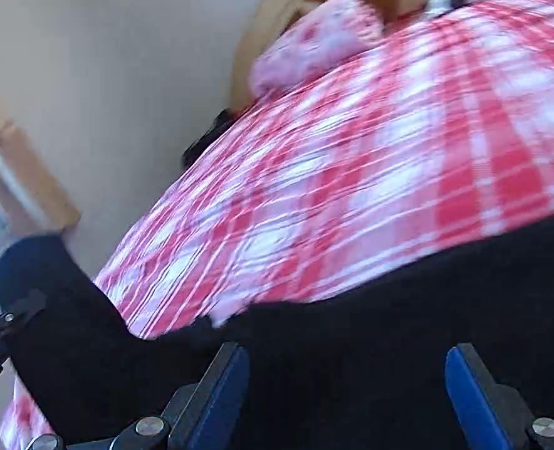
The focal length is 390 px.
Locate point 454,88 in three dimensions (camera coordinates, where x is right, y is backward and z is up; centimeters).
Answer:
(25.0, -49.3, 20.3)

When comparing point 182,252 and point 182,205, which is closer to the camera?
point 182,252

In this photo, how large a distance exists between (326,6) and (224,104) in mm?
990

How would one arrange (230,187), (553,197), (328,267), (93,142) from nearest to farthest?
(553,197), (328,267), (230,187), (93,142)

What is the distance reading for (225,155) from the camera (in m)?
1.084

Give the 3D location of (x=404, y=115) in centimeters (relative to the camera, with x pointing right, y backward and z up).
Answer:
(17.7, -51.4, 16.0)

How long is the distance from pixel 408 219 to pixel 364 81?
0.704 meters

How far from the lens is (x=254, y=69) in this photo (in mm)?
1573

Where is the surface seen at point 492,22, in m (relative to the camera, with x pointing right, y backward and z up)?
(0.497, -0.739, 0.509)

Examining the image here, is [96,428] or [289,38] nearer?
[96,428]

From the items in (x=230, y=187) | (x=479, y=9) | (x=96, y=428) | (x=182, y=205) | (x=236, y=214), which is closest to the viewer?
(x=96, y=428)

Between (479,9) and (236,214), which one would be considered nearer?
(236,214)

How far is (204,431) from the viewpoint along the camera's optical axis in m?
0.078

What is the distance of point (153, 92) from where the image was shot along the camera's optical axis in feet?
7.461

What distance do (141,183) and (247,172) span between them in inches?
60.99

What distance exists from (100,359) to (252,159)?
62.1 centimetres

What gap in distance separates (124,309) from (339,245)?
0.389 m

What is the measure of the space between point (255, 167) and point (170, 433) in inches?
25.01

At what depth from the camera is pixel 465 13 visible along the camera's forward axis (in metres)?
1.013

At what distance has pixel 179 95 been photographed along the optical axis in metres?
2.235

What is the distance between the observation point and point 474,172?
0.260 metres

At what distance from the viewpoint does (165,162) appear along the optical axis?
225.7 cm

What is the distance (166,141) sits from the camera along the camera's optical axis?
2309 mm
